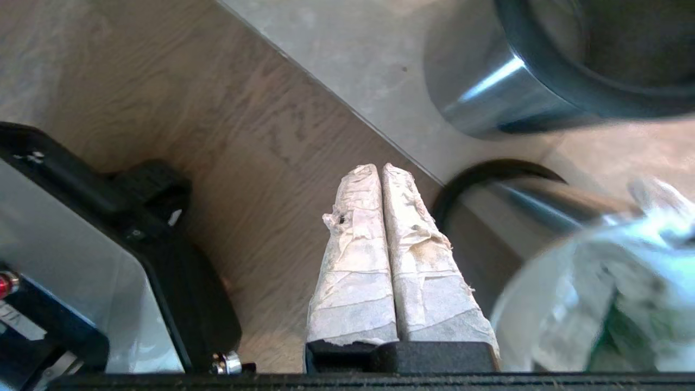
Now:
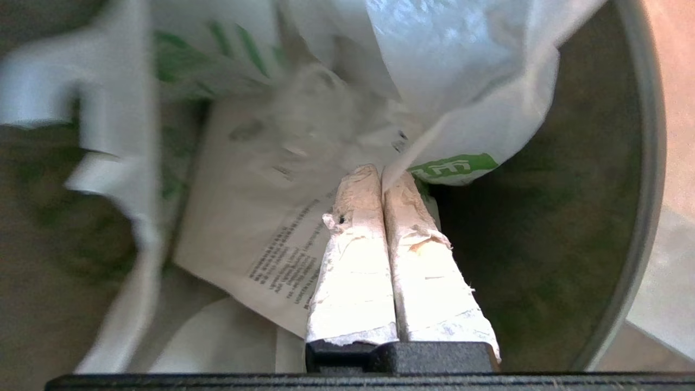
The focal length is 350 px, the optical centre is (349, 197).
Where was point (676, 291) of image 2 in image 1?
out of view
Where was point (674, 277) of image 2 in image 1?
out of view
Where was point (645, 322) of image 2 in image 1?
out of view
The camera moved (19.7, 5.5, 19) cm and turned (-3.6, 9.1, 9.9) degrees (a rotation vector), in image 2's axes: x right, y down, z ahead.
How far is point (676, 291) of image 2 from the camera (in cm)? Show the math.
Same point in image 1: out of view, so can't triangulate
Depth by eye ≈ 49.0 cm
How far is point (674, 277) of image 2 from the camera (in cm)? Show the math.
Same point in image 1: out of view, so can't triangulate
Depth by eye ≈ 48.5 cm
